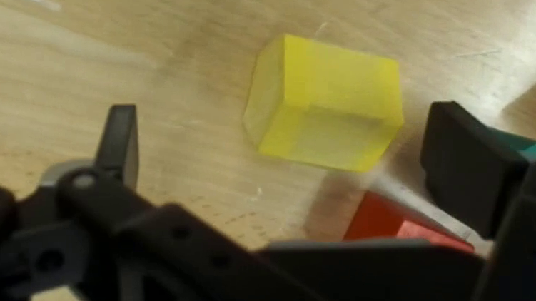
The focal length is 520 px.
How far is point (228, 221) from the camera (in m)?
0.202
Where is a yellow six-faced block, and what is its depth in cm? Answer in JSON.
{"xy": [324, 119], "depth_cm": 16.0}
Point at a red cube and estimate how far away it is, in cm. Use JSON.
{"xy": [384, 219], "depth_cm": 19.0}
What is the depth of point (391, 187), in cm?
21.0
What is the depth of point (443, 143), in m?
0.151
